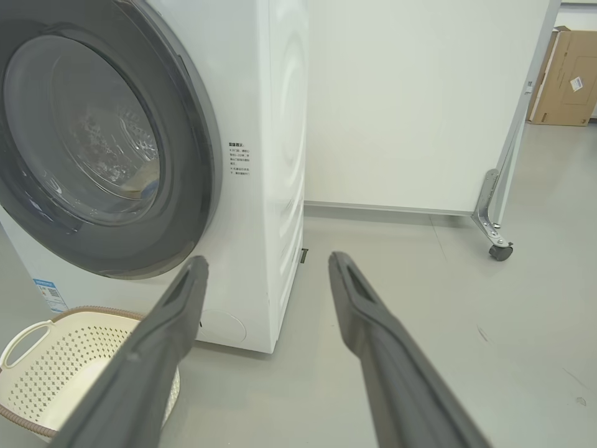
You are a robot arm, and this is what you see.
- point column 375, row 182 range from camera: 1084 mm
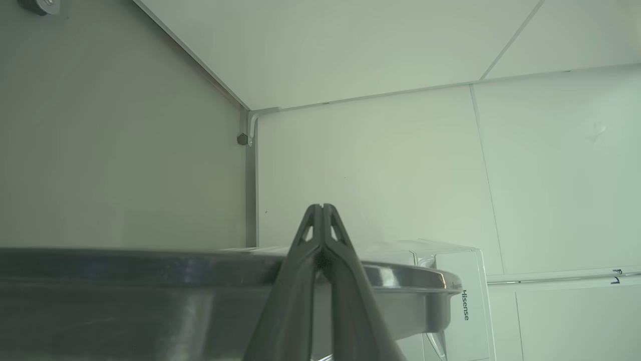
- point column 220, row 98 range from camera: 1181 mm
